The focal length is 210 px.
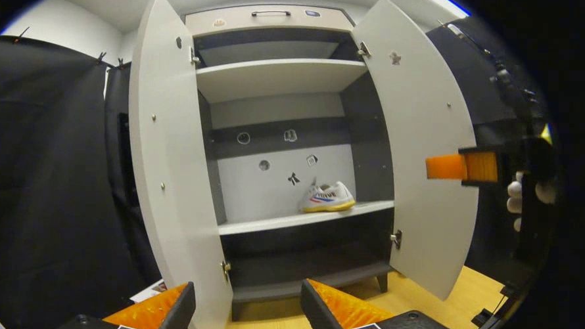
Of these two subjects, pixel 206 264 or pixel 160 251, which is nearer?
pixel 160 251

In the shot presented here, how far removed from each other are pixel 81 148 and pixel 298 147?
88.9 cm

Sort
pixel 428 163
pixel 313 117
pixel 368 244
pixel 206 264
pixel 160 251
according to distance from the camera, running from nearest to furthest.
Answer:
pixel 160 251 → pixel 206 264 → pixel 428 163 → pixel 368 244 → pixel 313 117

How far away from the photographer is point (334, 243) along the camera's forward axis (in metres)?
0.641

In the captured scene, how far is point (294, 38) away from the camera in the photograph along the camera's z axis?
562 millimetres

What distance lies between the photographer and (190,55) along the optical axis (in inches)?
15.60

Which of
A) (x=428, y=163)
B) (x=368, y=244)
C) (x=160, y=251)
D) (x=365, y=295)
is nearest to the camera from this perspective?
(x=160, y=251)

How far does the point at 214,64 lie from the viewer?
0.638 meters

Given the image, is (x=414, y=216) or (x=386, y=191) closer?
(x=414, y=216)

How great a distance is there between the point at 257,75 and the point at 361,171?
46.1 centimetres

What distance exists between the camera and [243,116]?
2.217 feet

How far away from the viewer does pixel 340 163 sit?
2.424 ft

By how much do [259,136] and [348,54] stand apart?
1.455 ft

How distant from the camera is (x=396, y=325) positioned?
60 mm

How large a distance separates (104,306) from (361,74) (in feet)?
4.487

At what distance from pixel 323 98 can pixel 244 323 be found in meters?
0.846

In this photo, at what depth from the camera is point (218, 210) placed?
20.72 inches

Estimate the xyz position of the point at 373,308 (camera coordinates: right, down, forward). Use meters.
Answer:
(0.053, 0.089, 0.087)

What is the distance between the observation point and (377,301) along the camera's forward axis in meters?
0.424

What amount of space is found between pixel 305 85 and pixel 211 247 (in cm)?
59.1

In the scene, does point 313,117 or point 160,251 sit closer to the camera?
point 160,251

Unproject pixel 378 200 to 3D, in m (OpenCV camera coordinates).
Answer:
(0.258, 0.110, 0.574)

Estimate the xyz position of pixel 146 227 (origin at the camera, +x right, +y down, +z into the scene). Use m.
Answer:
(-0.146, 0.069, 0.165)
